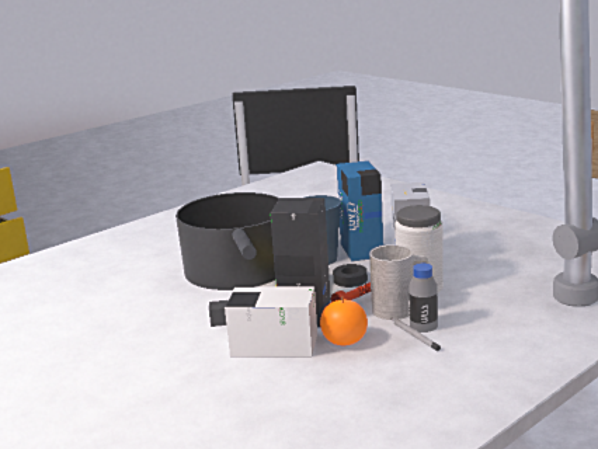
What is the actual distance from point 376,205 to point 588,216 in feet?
1.32

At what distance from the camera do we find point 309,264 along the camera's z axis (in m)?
1.41

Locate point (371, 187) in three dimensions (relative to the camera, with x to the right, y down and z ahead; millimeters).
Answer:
(131, -67, 1645)

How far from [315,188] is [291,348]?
2.627 ft

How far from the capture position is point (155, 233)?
1.90 metres

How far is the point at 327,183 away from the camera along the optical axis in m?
2.14

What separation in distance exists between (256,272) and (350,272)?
16.7 centimetres

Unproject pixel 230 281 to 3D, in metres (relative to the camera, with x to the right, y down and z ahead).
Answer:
(-0.118, 0.099, 1.598)

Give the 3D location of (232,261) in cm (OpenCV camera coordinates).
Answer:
(-11.5, 6.4, 158.4)

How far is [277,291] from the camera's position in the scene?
4.551 feet

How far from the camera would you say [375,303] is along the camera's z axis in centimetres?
146.0

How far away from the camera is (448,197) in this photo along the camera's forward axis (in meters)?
2.00

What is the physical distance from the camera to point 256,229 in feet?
5.17

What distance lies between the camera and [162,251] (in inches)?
70.79

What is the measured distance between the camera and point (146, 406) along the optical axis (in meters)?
1.26
